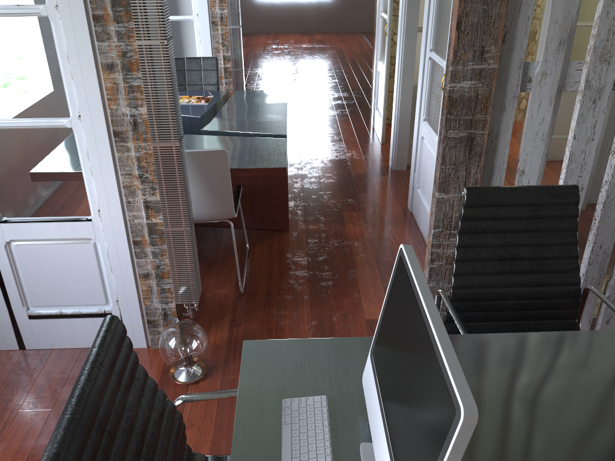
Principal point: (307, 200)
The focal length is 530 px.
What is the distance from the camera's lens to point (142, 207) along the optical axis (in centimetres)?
229

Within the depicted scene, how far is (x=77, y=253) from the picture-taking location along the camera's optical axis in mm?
2424

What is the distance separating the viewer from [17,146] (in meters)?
2.19

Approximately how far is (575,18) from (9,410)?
110 inches

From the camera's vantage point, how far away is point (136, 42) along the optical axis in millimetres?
1989

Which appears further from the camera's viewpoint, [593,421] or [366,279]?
[366,279]

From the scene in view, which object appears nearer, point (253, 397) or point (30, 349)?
point (253, 397)

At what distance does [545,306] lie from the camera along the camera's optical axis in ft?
6.56

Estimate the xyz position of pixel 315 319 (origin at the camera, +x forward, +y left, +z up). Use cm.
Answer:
(284, -4, -63)

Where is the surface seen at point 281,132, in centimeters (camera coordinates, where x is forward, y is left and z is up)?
(356, 17, 46)

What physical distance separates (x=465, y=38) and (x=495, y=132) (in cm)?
42

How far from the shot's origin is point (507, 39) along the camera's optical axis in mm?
1980

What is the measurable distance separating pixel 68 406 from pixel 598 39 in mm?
2087

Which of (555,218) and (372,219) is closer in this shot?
(555,218)

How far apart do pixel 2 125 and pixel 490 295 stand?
202 cm

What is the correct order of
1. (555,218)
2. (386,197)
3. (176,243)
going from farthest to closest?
(386,197) → (176,243) → (555,218)

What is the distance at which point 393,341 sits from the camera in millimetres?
1150

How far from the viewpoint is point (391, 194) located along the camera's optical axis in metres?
4.20

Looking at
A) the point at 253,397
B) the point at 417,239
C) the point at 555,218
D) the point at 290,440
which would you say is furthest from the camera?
the point at 417,239

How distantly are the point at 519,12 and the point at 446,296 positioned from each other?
3.50ft

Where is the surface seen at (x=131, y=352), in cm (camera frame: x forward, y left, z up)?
(132, 44, -38)

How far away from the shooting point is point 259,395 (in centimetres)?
142

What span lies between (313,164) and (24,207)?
279cm
